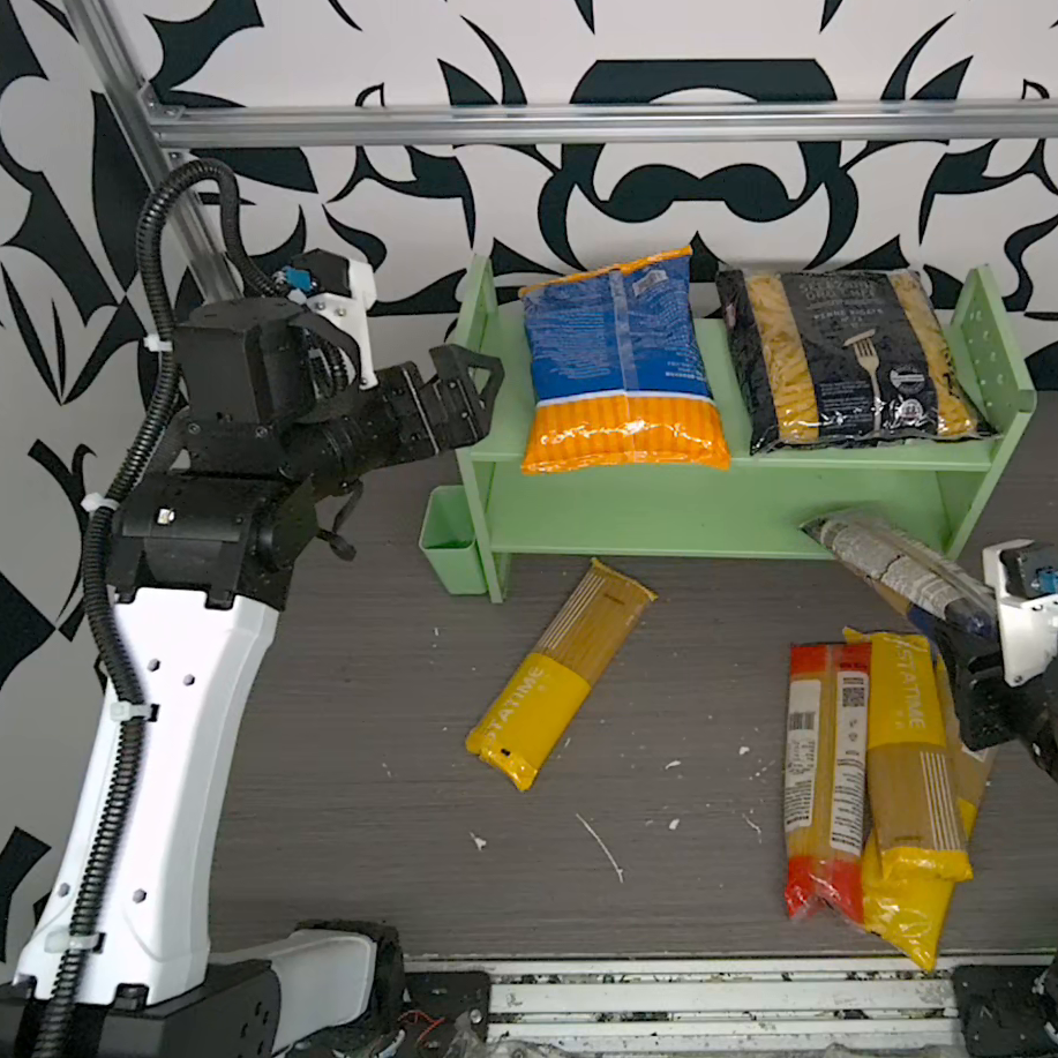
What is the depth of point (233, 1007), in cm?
42.5
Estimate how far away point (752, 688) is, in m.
0.947
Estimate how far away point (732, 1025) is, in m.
0.753
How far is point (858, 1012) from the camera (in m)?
0.762
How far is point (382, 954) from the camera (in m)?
0.667
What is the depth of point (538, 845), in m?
0.849
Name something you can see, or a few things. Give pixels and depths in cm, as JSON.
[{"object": "black penne pasta bag", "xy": [849, 357], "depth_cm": 80.2}, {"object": "small green bin", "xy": [448, 535], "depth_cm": 105.3}]
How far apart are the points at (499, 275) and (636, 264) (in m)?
0.269
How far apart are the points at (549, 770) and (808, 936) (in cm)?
29.2
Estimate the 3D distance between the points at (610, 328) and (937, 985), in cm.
66.1
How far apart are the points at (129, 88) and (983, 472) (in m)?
0.950
